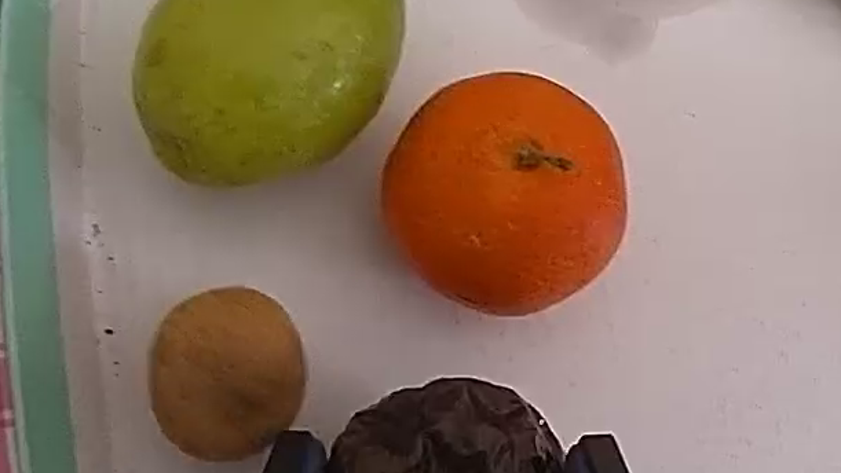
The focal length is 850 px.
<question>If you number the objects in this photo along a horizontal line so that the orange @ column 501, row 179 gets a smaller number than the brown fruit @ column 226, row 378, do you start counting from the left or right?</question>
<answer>Right.</answer>
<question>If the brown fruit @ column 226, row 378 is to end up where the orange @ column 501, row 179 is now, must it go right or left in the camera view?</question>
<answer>Right.</answer>
